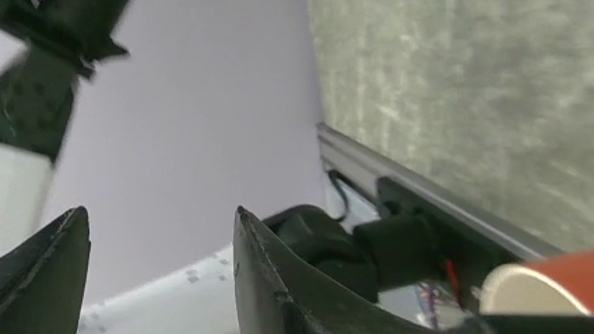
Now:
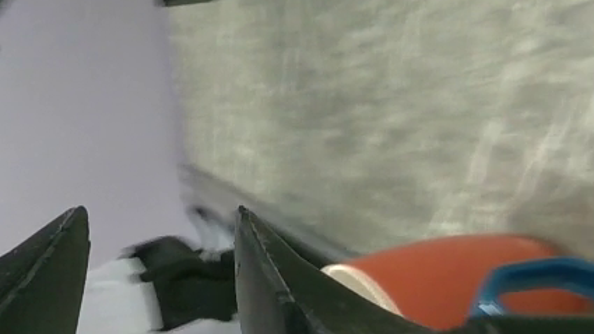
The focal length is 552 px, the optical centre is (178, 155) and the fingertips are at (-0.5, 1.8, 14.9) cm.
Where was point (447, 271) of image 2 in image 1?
out of view
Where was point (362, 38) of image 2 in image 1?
out of view
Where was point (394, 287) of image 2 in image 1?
[592, 298]
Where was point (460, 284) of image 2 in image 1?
out of view
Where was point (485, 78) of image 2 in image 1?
out of view
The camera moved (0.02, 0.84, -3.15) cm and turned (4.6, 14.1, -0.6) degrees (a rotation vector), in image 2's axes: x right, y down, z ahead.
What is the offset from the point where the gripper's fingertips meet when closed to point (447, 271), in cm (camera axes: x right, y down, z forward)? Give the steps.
Same point in image 1: out of view, so can't triangulate
Depth by eye ≈ 23.8 cm
Right of the camera = (x - centre x) * depth / focal length = (447 - 178) * 23.8 / 552 = 11.6 cm
Down from the camera = (y - centre y) * depth / focal length = (271 - 155) * 23.8 / 552 = 5.0 cm
From the fingertips = (right, down, depth) - fingertips = (11.6, 5.0, 23.8) - (-0.5, 1.8, 14.9) = (12.1, 3.2, 8.9) cm
Between the fingers? no
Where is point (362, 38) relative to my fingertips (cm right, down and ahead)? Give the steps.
Same point in image 1: out of view, so can't triangulate
Depth by eye ≈ 36.4 cm
Right of the camera = (x - centre x) * depth / focal length = (362 - 178) * 36.4 / 552 = 12.1 cm
Down from the camera = (y - centre y) * depth / focal length = (38 - 155) * 36.4 / 552 = -7.7 cm
From the fingertips = (right, down, depth) - fingertips = (12.1, -7.7, 36.4) - (-0.5, 1.8, 14.9) = (12.6, -9.5, 21.5) cm
Between the fingers? no
